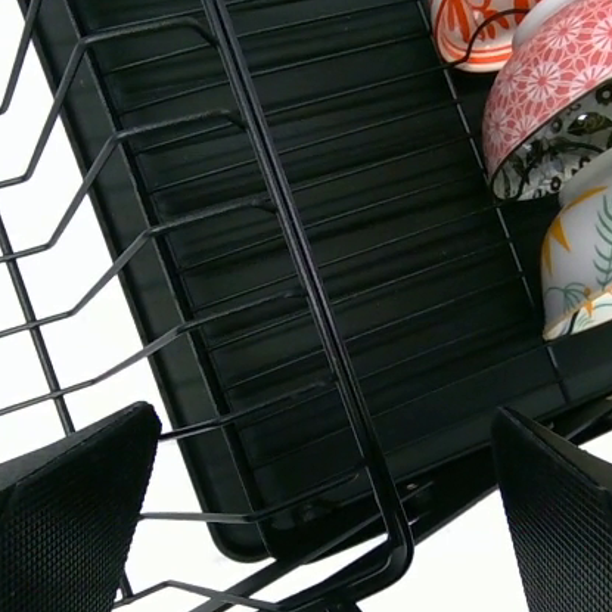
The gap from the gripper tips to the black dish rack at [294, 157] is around 177 mm.
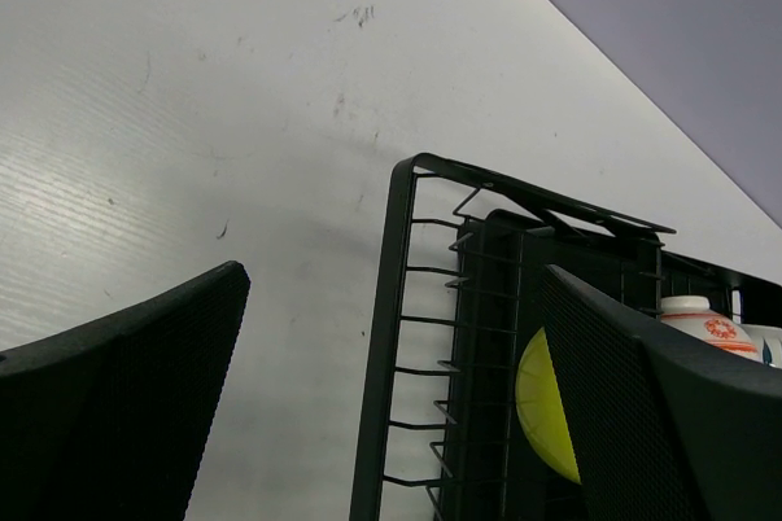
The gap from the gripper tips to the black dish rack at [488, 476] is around 302 mm.
